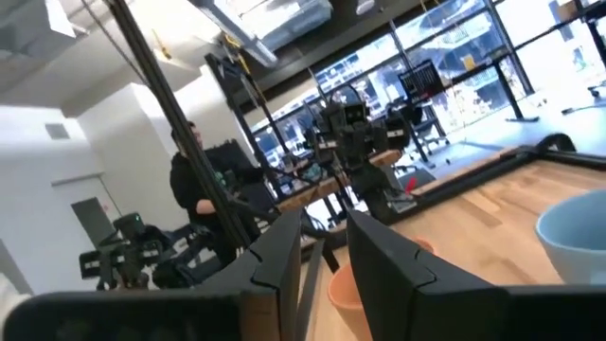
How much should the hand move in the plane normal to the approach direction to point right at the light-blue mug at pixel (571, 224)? Right 0.20 m / down 0.07 m.
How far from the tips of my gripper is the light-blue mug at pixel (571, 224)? About 0.24 m.
